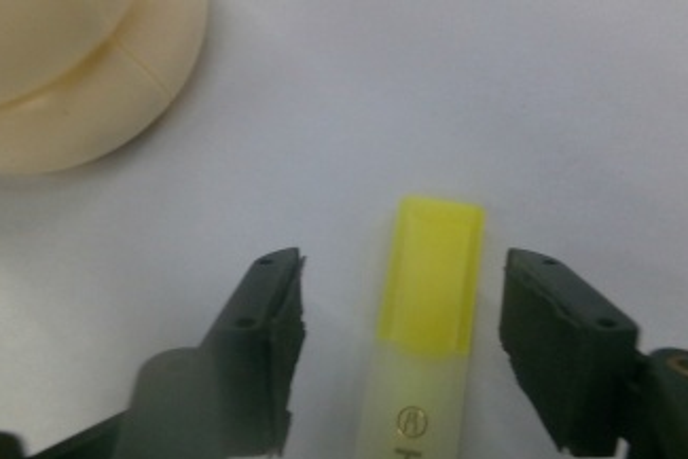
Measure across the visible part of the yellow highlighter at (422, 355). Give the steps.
Real size ≈ 2.3 cm
Edges: (376, 350), (467, 360)
Size in the image = √((467 − 376)² + (360 − 350)²) = 92 px
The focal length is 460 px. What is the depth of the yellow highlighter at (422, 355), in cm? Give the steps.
Depth = focal length × real size / size in the image = 460 × 2.3 / 92 = 11.5 cm
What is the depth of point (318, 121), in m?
0.14
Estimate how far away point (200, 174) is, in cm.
14.1
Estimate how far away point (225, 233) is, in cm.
13.6
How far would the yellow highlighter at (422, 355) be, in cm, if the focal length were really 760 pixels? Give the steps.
Depth = focal length × real size / size in the image = 760 × 2.3 / 92 = 19.0 cm
